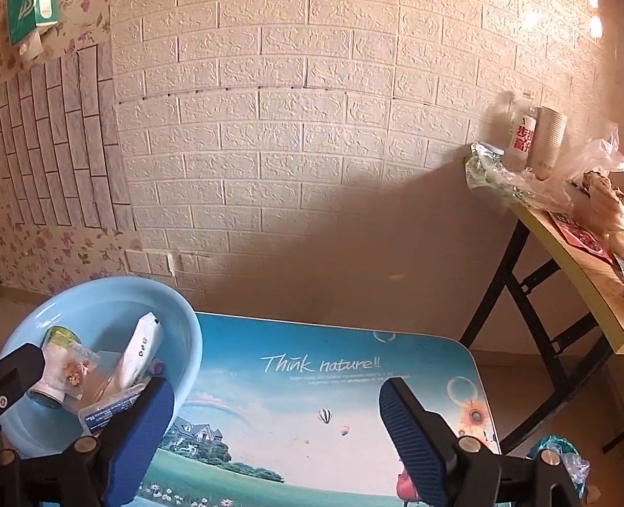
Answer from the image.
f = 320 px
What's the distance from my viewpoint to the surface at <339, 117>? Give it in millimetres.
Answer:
The depth is 665 millimetres.
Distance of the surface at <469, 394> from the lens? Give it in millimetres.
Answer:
It's roughly 352 millimetres from the lens.
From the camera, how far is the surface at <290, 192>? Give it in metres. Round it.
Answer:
0.77 metres from the camera.
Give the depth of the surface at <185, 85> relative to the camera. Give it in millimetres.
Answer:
About 626 millimetres from the camera.
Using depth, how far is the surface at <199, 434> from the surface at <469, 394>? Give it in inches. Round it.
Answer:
Just about 14 inches.
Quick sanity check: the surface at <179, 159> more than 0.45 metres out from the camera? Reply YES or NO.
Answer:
YES
